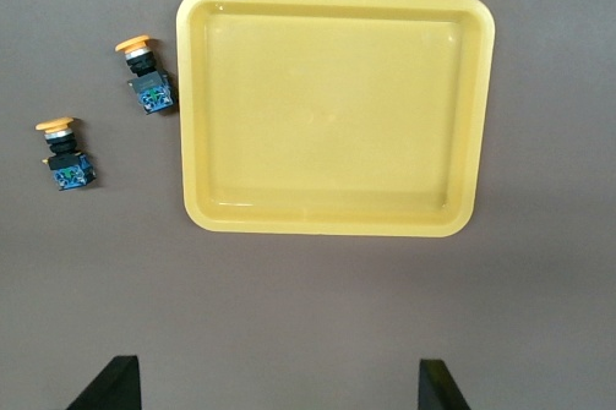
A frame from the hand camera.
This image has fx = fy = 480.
To be in line with the yellow tray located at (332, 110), the fingertips should slide 3.3cm right.
The gripper's remaining advance to be level with the yellow tray is 39.5cm.
From the hand camera's perspective, the yellow tray is offset from the gripper centerline by 11.4cm up.
